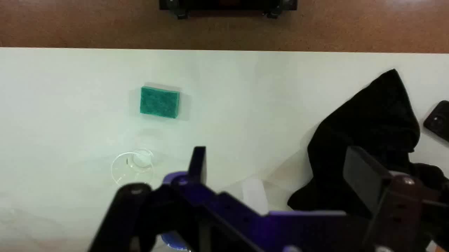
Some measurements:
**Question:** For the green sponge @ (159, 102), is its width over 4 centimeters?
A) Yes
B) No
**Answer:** A)

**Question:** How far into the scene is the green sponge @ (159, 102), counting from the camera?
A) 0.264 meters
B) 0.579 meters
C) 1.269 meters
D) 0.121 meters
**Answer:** B)

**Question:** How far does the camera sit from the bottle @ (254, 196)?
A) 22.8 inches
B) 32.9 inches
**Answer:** A)

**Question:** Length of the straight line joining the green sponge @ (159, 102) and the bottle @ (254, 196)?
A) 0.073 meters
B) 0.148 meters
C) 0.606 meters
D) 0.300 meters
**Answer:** D)

